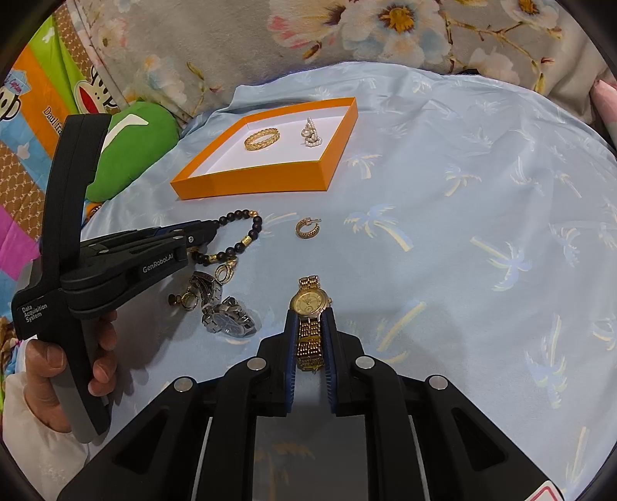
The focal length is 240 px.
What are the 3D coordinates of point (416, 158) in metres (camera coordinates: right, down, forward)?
(0.107, -0.101, 0.208)

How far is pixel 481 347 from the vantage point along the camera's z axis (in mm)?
94

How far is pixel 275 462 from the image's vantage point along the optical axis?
0.084 meters

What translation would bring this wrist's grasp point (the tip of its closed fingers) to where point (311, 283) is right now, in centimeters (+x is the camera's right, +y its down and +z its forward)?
(0.0, -2.2, 1.5)

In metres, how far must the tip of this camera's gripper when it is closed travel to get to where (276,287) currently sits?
0.039

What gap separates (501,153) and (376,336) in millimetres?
239

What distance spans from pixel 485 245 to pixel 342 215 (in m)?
0.110

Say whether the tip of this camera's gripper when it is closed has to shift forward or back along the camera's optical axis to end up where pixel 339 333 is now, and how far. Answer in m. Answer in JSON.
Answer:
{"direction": "back", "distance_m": 0.035}

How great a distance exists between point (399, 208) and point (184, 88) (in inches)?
25.22

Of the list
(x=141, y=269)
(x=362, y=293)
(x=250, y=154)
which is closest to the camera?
(x=141, y=269)

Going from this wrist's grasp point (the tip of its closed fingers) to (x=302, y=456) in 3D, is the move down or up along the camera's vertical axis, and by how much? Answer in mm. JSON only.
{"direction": "down", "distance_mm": 57}

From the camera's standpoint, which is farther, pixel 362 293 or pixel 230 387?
pixel 362 293

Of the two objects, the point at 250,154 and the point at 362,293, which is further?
the point at 250,154

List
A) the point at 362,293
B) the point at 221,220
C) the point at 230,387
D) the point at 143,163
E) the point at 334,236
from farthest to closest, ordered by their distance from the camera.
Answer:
the point at 143,163 → the point at 221,220 → the point at 334,236 → the point at 362,293 → the point at 230,387

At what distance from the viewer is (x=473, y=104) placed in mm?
241

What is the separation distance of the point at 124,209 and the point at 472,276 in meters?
0.521

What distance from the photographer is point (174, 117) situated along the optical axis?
0.537 metres

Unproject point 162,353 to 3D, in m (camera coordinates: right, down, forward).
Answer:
(-0.106, 0.068, 0.139)

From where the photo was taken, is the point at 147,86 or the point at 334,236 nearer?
the point at 334,236

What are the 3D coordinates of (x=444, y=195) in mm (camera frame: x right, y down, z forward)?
(108, -51, 167)

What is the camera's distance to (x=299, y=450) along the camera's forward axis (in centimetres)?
8.7

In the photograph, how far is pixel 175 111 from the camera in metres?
0.514

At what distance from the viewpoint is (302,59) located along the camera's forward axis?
382 millimetres

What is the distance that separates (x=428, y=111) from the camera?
0.832ft

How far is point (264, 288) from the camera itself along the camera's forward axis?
0.512 ft

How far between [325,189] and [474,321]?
0.159 meters

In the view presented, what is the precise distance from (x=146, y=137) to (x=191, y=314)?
58.0cm
